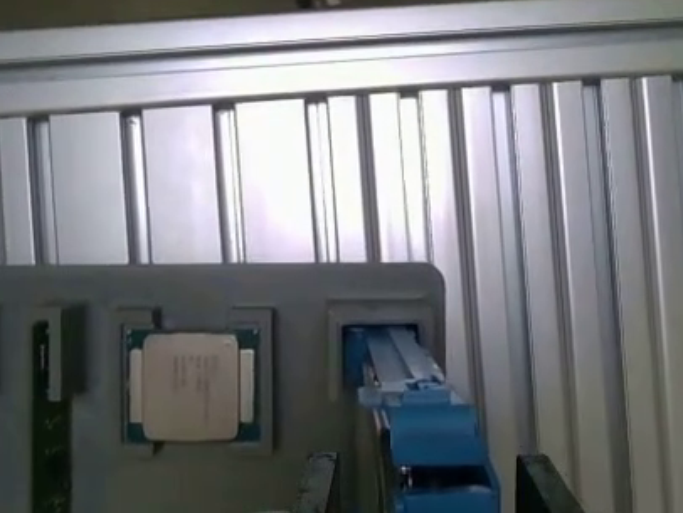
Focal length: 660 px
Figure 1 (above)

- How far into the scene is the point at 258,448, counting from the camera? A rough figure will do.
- 264mm
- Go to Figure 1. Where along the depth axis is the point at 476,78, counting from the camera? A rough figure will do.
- 277mm
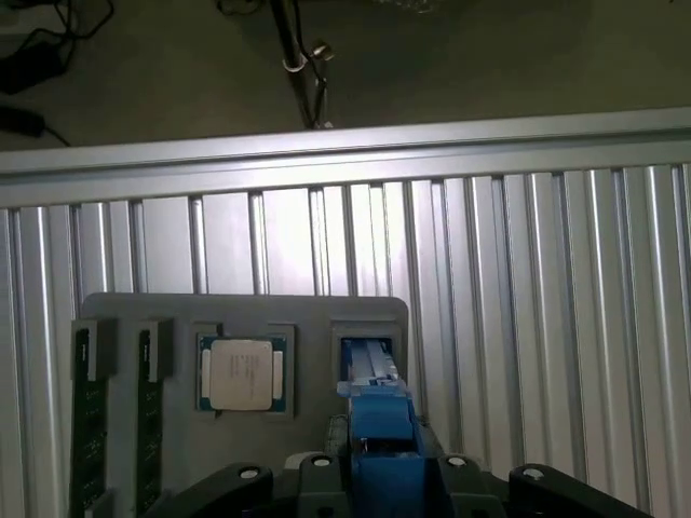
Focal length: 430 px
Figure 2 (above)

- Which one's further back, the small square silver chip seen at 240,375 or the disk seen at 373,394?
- the small square silver chip
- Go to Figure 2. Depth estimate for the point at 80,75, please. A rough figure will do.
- 1121mm
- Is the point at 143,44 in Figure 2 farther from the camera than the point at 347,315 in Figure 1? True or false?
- true
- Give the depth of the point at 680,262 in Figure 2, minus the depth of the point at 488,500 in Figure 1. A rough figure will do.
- 157mm
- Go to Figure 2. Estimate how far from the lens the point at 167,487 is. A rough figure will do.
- 260mm
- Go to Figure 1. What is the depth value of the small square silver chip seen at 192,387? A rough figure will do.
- 259mm
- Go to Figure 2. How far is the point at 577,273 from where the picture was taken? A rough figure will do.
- 278mm
